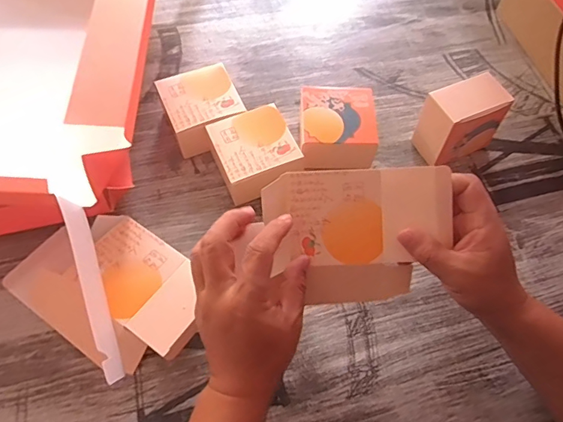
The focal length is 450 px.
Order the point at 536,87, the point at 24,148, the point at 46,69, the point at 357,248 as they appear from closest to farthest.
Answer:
the point at 357,248, the point at 24,148, the point at 46,69, the point at 536,87

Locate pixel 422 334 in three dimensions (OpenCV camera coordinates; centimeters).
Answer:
(14.5, 12.7, 45.1)

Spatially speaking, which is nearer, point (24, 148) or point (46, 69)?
point (24, 148)

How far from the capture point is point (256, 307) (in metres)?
0.341

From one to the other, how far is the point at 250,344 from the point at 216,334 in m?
0.033

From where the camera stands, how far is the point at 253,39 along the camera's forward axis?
65.9 cm

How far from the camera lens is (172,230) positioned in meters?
0.508

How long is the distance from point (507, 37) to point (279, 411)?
2.040ft

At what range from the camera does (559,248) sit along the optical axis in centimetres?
49.5

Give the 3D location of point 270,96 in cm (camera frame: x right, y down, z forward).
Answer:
(-1.4, -15.6, 61.0)

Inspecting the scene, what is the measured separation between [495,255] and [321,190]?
157 mm

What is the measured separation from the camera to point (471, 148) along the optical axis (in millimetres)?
545

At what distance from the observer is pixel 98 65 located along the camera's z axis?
0.500 metres

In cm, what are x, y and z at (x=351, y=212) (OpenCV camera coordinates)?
(6.4, 0.1, 40.0)

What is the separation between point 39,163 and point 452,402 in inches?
17.81

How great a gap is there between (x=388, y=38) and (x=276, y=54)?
0.172m

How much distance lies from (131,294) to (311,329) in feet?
0.587

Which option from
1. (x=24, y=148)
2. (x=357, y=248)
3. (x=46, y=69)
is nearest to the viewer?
(x=357, y=248)

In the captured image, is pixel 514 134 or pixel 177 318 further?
pixel 514 134

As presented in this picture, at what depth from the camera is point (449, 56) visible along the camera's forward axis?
2.117 feet

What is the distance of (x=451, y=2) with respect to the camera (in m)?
0.704

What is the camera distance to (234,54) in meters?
0.643

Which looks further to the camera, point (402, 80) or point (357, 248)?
point (402, 80)
